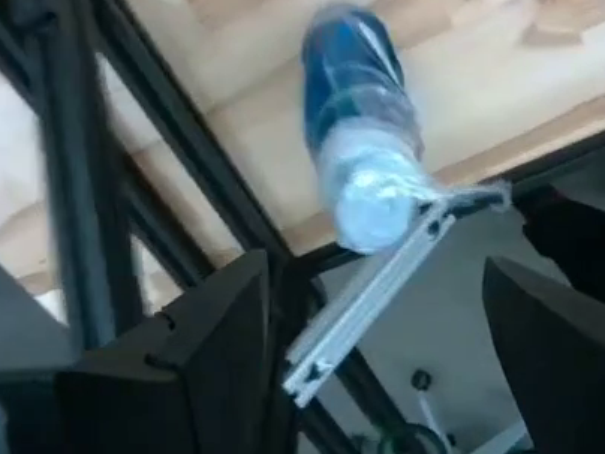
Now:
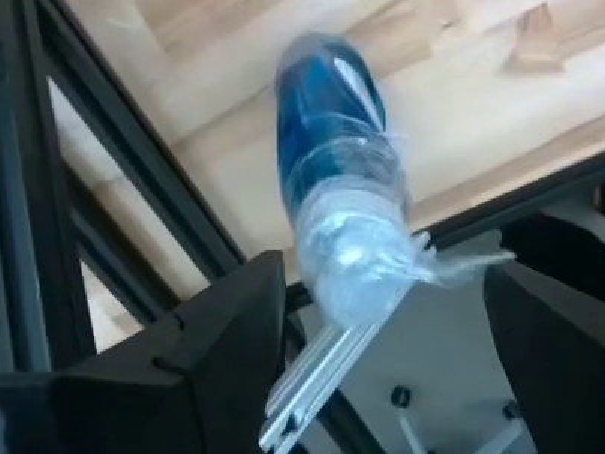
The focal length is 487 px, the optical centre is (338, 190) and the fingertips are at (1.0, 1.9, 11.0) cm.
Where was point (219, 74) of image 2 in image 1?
[250, 45]
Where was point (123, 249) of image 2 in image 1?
[161, 211]
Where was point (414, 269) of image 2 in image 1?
[427, 193]
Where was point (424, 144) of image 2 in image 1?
[443, 115]
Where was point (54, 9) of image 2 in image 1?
out of view
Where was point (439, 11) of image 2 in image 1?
out of view
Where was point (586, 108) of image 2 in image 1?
[603, 80]
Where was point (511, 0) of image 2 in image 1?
out of view
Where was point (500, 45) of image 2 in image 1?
[519, 18]
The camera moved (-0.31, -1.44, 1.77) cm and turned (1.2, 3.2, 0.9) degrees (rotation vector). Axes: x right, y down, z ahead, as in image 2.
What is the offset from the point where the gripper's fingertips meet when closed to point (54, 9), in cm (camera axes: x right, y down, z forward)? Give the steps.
Same point in image 1: out of view, so can't triangulate
Depth ≈ 22.4 cm
Right of the camera ≈ -13.2 cm
Down from the camera ≈ -8.4 cm
Offset = (right, down, depth) - fingertips = (-13.2, -8.4, 22.4) - (1.0, 1.9, 11.0) = (-14.2, -10.3, 11.4) cm
If I closed now, would that point be between the fingertips? no
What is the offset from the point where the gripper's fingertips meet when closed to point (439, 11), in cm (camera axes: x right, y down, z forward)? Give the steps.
Same point in image 1: out of view, so can't triangulate
Depth ≈ 25.3 cm
Right of the camera = (x - centre x) × depth / focal length = (439 - 338) × 25.3 / 487 = 5.2 cm
Down from the camera = (y - centre y) × depth / focal length = (11 - 190) × 25.3 / 487 = -9.3 cm
Offset = (right, down, depth) - fingertips = (5.2, -9.3, 25.3) - (1.0, 1.9, 11.0) = (4.2, -11.2, 14.3) cm
If I closed now, would that point be between the fingertips? no
